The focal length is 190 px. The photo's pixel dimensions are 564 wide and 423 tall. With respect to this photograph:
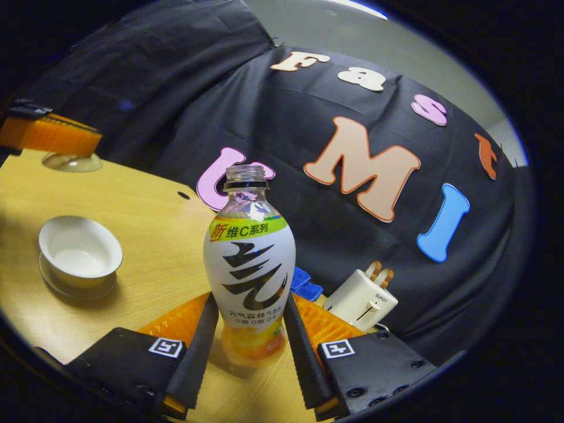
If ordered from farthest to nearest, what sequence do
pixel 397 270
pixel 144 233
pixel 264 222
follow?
pixel 397 270 > pixel 144 233 > pixel 264 222

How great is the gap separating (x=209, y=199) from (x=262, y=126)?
1.720ft

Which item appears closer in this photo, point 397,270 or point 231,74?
point 397,270

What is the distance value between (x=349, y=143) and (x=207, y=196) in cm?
73.9

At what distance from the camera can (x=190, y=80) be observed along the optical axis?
31.69 inches

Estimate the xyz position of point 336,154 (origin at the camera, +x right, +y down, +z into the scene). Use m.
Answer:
(0.249, -0.287, 0.785)

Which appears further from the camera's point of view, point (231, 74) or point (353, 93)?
point (231, 74)

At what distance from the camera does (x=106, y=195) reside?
0.32 m

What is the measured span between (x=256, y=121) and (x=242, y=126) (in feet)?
0.28

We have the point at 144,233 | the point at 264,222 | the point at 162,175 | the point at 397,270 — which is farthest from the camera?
the point at 162,175

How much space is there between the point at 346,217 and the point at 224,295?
2.435ft

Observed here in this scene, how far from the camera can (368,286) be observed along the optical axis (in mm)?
361

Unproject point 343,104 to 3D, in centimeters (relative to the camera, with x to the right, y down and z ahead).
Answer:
(34.2, -62.4, 79.7)

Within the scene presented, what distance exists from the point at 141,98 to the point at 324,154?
40.65 inches

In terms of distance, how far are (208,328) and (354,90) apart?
119.0cm

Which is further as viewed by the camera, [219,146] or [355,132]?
[219,146]

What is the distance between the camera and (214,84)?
95.3cm

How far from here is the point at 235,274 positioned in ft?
0.29

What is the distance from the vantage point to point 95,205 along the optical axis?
0.848ft

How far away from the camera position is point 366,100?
0.77m

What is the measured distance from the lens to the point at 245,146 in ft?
3.04

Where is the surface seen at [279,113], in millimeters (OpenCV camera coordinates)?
(5, -591, 883)

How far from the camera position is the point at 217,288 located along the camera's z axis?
95 millimetres
